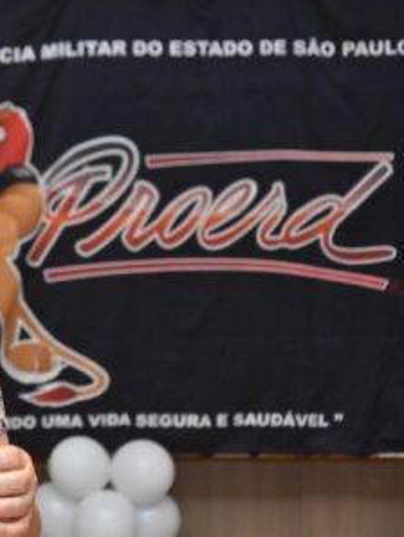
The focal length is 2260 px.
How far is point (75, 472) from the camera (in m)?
5.080
